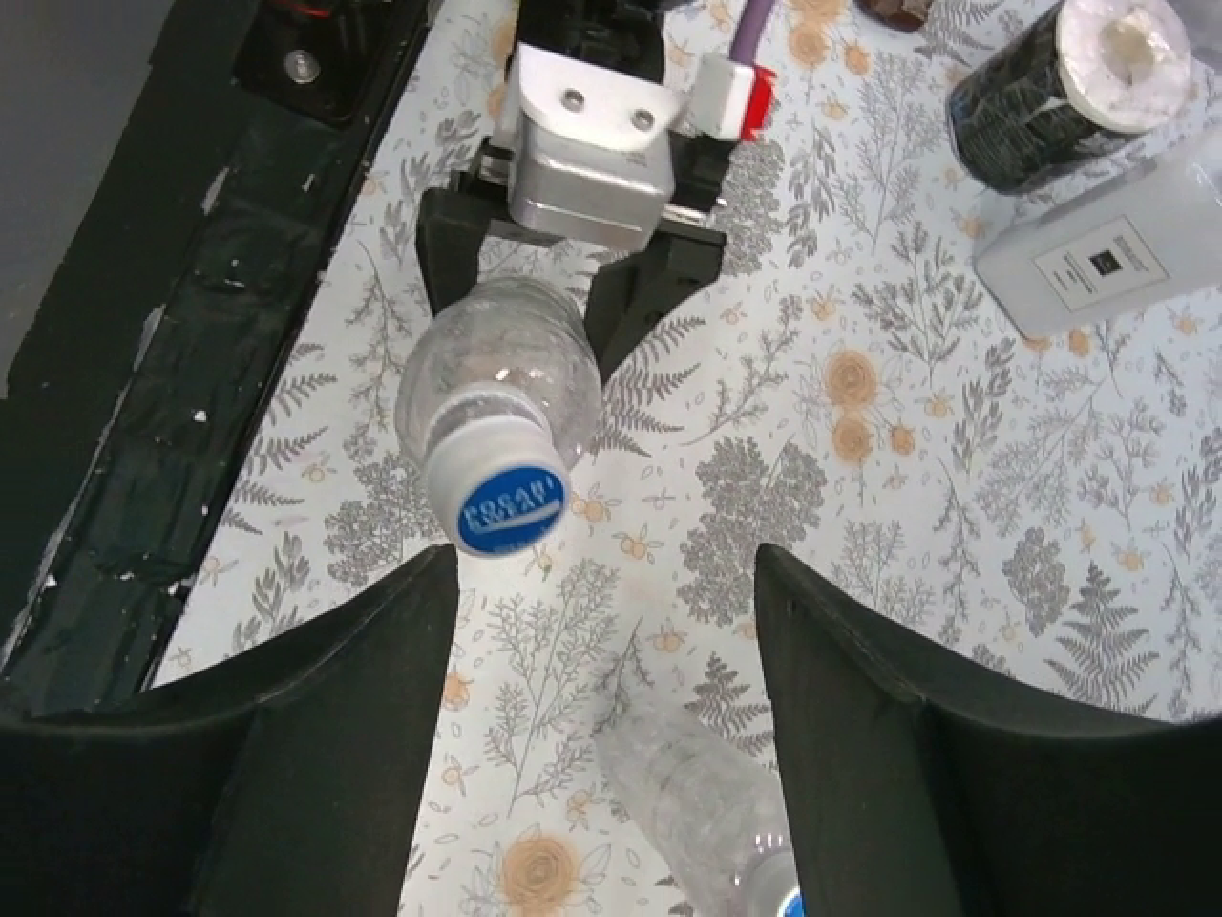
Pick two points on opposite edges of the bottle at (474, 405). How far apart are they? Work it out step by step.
Physical size ~ 5.3 cm
Edge pixels: (404, 379), (581, 446)
Apparent size = sqrt((581 - 404)**2 + (446 - 379)**2) = 189 px
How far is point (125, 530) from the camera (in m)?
0.40
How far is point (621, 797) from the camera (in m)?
0.43
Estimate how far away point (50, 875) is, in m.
0.05
